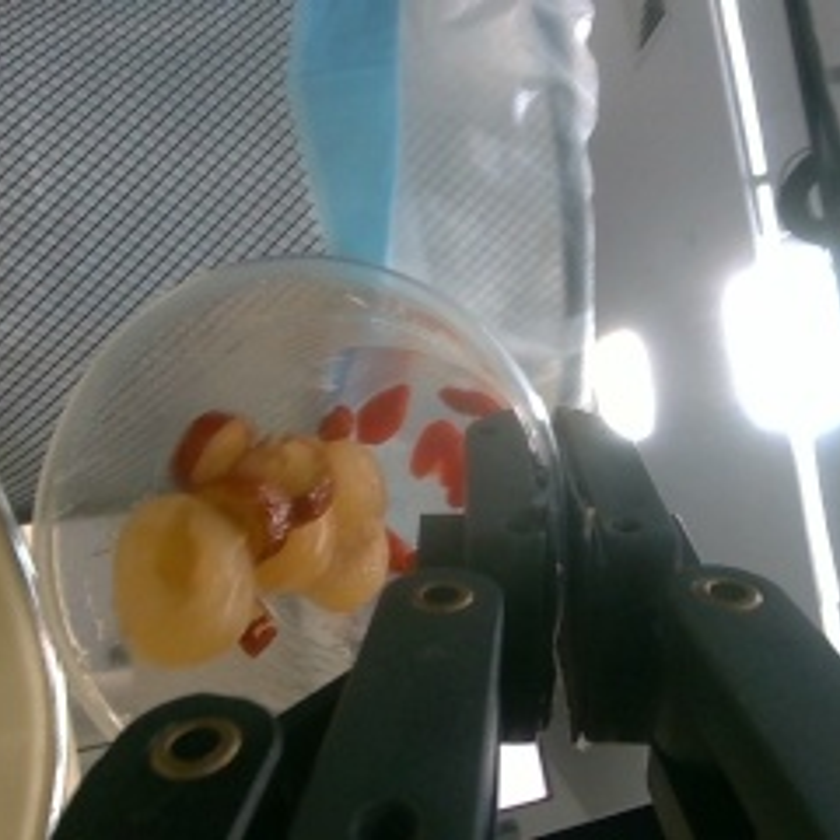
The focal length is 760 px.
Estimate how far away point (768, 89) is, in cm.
147.2
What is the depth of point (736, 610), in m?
0.067
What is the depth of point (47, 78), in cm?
19.2
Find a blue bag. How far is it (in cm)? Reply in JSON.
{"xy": [351, 120], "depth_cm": 17.0}
